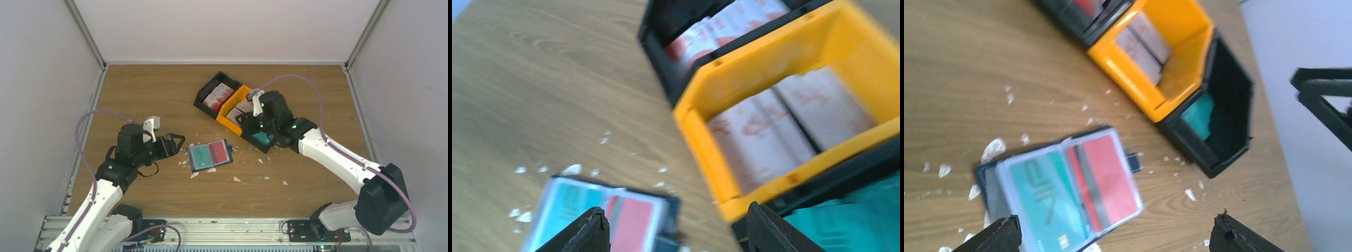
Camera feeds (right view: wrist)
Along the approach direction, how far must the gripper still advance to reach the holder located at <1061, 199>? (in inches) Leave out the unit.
5.3
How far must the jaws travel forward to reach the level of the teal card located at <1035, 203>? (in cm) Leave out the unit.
11.9
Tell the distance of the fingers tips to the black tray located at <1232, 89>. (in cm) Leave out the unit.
42.4
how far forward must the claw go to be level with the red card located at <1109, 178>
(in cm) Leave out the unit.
17.6
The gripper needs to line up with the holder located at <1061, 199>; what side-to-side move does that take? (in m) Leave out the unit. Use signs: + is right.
-0.045
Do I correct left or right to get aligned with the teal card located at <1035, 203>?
left
